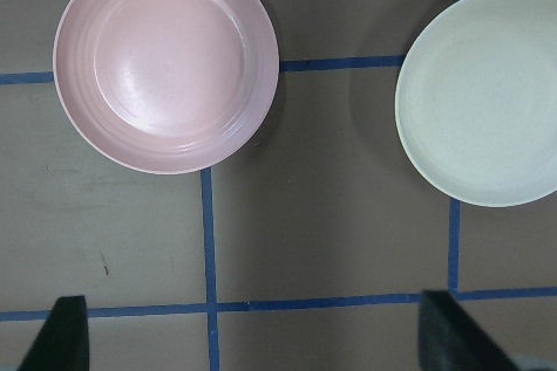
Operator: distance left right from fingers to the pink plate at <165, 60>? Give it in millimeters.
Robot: 51mm to the left
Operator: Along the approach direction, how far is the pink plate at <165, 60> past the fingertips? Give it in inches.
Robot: 14.0in
